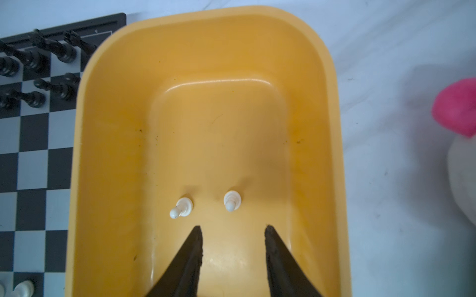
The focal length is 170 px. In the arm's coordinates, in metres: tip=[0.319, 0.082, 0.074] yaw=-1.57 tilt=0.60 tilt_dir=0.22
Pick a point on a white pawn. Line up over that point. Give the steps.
White pawn: at (232, 202)
Where the gripper would land: (239, 208)
Offset right in the image ≈ -0.004 m
Offset up in the image ≈ 0.008 m
Image right, in the arm's axes = (cos(yaw), sin(yaw)) = (cos(-1.57), sin(-1.57)) = (0.001, -1.000)
Image up, in the arm's axes = (-sin(yaw), cos(yaw)) = (1.000, 0.001)
Move = offset right × image right + offset up × image up = -0.004 × (0.001, -1.000) + 0.008 × (1.000, 0.001) = (0.008, 0.004) m
Target = tip + move = (0.319, 0.082) + (0.008, 0.004) = (0.327, 0.086) m
Distance to move = √(0.008² + 0.004²) = 0.009 m
Lined up before the move (within 0.02 m)? 0.009 < 0.02, so yes
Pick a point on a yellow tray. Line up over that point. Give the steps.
Yellow tray: at (335, 129)
Where the gripper would land: (239, 208)
Offset right in the image ≈ 0.057 m
Offset up in the image ≈ 0.055 m
Image right, in the arm's axes = (cos(yaw), sin(yaw)) = (cos(-1.57), sin(-1.57)) = (0.001, -1.000)
Image up, in the arm's axes = (-sin(yaw), cos(yaw)) = (1.000, 0.001)
Move = offset right × image right + offset up × image up = 0.057 × (0.001, -1.000) + 0.055 × (1.000, 0.001) = (0.055, -0.057) m
Target = tip + move = (0.319, 0.082) + (0.055, -0.057) = (0.374, 0.025) m
Distance to move = √(0.055² + (-0.057)²) = 0.079 m
Lined up before the move (within 0.02 m)? 0.079 ≥ 0.02, so no
